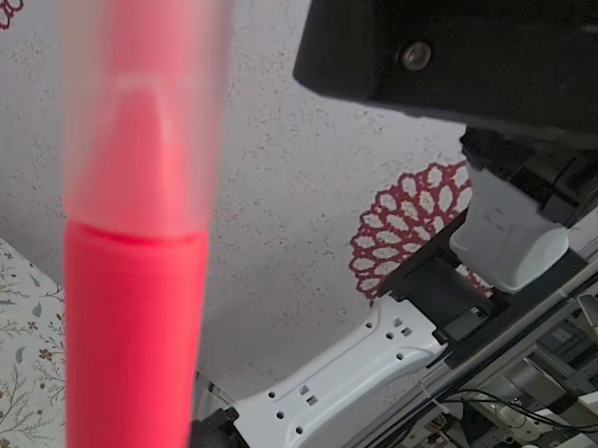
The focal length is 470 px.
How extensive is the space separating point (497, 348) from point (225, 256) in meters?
0.350

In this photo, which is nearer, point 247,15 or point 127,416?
point 127,416

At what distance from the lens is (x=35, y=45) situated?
617mm

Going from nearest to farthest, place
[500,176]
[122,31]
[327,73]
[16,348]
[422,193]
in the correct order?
[122,31]
[327,73]
[500,176]
[16,348]
[422,193]

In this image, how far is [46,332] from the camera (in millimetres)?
529

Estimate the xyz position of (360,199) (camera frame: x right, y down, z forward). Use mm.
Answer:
(68, -26, 679)

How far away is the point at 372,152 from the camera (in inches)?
26.25

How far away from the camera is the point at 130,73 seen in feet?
0.138

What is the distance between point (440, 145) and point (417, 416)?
333 millimetres

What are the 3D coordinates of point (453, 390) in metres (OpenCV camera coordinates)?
(0.189, 0.209, 0.709)

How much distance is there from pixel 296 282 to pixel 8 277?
402 mm

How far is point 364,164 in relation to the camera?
66.9 centimetres

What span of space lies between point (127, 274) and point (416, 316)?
0.450 meters

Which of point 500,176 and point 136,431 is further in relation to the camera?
point 500,176

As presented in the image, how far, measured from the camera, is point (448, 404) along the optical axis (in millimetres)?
715

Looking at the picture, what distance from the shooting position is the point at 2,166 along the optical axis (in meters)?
0.647

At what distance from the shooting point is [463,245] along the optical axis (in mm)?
457

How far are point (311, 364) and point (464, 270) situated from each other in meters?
0.158

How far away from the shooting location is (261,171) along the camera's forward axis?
0.665m

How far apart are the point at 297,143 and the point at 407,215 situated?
160mm

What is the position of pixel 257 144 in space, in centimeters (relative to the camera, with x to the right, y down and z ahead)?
(-5.8, -9.7, 65.7)

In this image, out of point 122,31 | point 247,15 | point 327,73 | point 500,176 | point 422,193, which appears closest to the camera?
point 122,31

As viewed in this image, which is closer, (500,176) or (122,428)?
(122,428)
